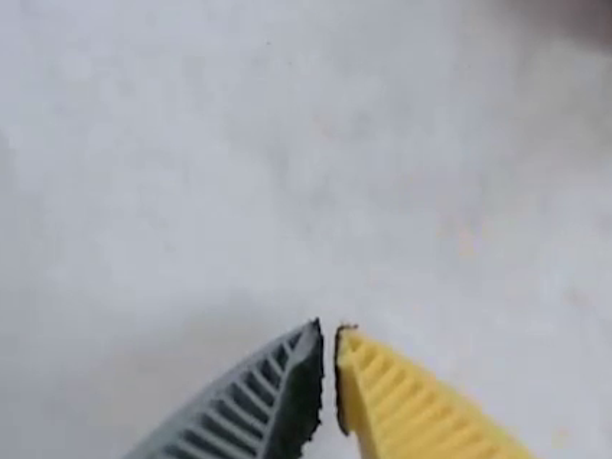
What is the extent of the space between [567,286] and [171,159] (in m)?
0.10

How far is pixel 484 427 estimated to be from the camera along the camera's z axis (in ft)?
0.32

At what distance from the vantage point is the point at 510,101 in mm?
154

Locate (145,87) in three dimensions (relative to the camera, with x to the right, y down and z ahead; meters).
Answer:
(-0.040, -0.035, 0.165)

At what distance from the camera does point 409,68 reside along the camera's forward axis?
0.16 metres

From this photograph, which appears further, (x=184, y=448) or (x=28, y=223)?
(x=28, y=223)

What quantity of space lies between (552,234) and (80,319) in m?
0.11

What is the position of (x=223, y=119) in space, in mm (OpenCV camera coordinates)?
(-20, -27, 161)

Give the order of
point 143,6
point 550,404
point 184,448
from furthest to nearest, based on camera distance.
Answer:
point 143,6, point 550,404, point 184,448

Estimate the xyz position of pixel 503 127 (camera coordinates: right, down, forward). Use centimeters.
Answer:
(4.7, -2.4, 15.3)

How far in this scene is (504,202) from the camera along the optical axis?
14.8 cm

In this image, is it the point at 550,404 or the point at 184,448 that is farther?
the point at 550,404

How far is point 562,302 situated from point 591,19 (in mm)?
72

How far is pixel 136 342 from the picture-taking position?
151mm

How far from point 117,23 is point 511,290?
0.12 metres

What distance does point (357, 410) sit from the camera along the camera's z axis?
109 mm

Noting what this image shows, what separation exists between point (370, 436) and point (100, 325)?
7.8 centimetres

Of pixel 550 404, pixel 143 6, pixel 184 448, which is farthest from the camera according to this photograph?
pixel 143 6

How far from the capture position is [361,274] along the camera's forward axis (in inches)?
5.85

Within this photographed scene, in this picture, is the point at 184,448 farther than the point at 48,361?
No

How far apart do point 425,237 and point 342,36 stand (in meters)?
0.06

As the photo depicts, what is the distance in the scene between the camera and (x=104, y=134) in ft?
0.54

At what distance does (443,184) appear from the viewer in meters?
0.15
